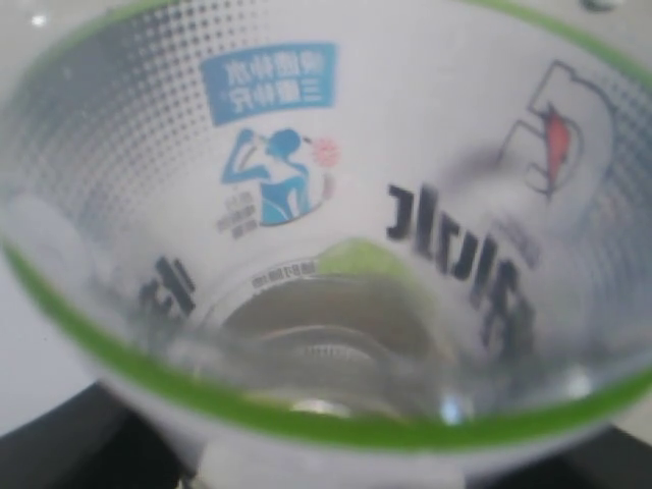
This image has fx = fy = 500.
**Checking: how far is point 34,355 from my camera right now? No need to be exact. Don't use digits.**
Nineteen centimetres.

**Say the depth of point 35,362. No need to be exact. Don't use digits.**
Nineteen centimetres.

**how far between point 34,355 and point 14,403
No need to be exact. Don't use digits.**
Two centimetres.

